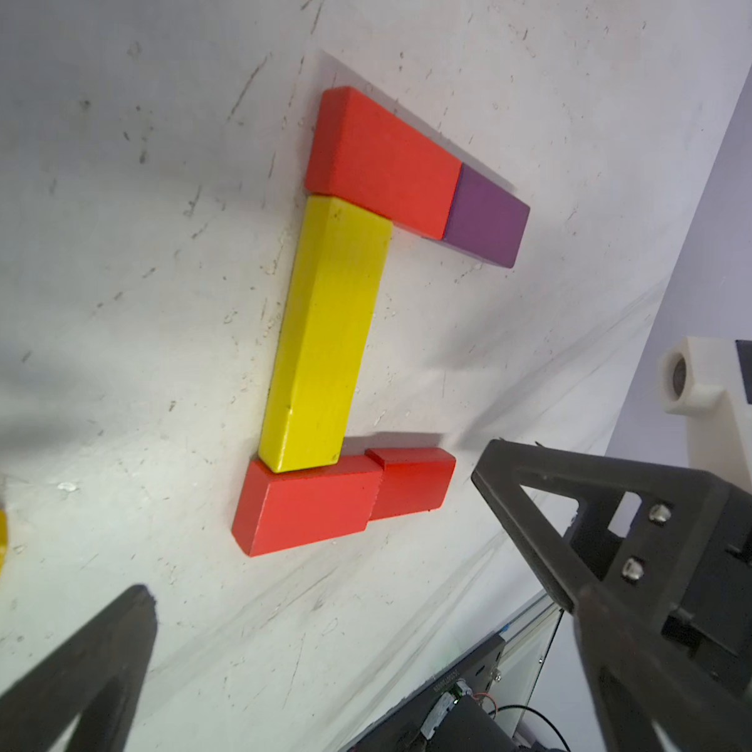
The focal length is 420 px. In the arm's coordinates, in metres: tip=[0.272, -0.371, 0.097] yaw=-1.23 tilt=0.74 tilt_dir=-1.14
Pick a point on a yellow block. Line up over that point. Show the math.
Yellow block: pixel (344, 233)
Where the gripper would land: (218, 455)
Error right in the image ≈ 0.044 m
Error up in the image ≈ 0.068 m
Image right, in the arm's axes = (cos(yaw), sin(yaw)) = (cos(-1.23), sin(-1.23)) = (0.334, -0.942)
Image up, in the arm's axes = (-sin(yaw), cos(yaw)) = (0.942, 0.334)
Move = error right × image right + error up × image up = 0.044 × (0.334, -0.942) + 0.068 × (0.942, 0.334) = (0.079, -0.019) m
New position = tip + move = (0.272, -0.371) + (0.079, -0.019) = (0.351, -0.390) m
Distance to move = √(0.079² + (-0.019)²) = 0.081 m
Already lined up (within 0.02 m)? 0.081 ≥ 0.02, so no
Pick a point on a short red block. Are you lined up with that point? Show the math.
Short red block: pixel (419, 471)
Where the gripper would land: (218, 455)
Error right in the image ≈ 0.092 m
Error up in the image ≈ -0.044 m
Image right, in the arm's axes = (cos(yaw), sin(yaw)) = (cos(-1.23), sin(-1.23)) = (0.334, -0.942)
Image up, in the arm's axes = (-sin(yaw), cos(yaw)) = (0.942, 0.334)
Move = error right × image right + error up × image up = 0.092 × (0.334, -0.942) + (-0.044) × (0.942, 0.334) = (-0.011, -0.101) m
New position = tip + move = (0.272, -0.371) + (-0.011, -0.101) = (0.261, -0.472) m
Distance to move = √((-0.011)² + (-0.101)²) = 0.102 m
Lined up (within 0.02 m)? 0.102 ≥ 0.02, so no
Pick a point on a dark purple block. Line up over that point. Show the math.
Dark purple block: pixel (486, 223)
Where the gripper would land: (218, 455)
Error right in the image ≈ 0.123 m
Error up in the image ≈ 0.066 m
Image right, in the arm's axes = (cos(yaw), sin(yaw)) = (cos(-1.23), sin(-1.23)) = (0.334, -0.942)
Image up, in the arm's axes = (-sin(yaw), cos(yaw)) = (0.942, 0.334)
Move = error right × image right + error up × image up = 0.123 × (0.334, -0.942) + 0.066 × (0.942, 0.334) = (0.103, -0.094) m
New position = tip + move = (0.272, -0.371) + (0.103, -0.094) = (0.375, -0.465) m
Distance to move = √(0.103² + (-0.094)²) = 0.139 m
Already lined up (within 0.02 m)? 0.139 ≥ 0.02, so no
